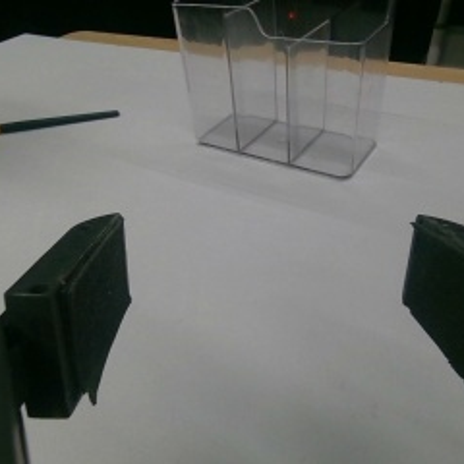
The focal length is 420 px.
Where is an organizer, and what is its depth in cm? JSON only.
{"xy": [287, 57], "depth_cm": 23.9}
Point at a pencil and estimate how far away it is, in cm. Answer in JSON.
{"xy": [18, 126], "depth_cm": 37.7}
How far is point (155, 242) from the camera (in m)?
0.244
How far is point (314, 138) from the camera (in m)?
0.263
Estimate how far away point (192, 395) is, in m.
0.170
